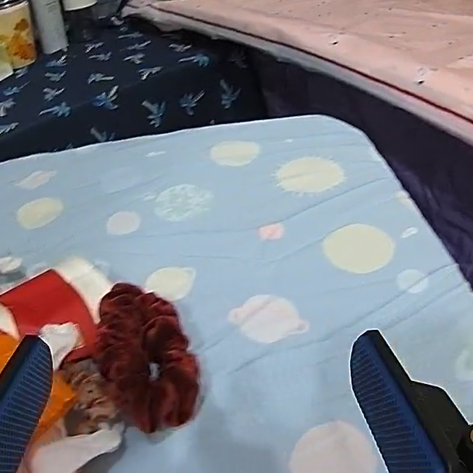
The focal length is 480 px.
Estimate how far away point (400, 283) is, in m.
0.317
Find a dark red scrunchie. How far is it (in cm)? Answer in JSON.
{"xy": [145, 357], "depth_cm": 26.0}
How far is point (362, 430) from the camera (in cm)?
23.9
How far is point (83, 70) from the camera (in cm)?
84.3
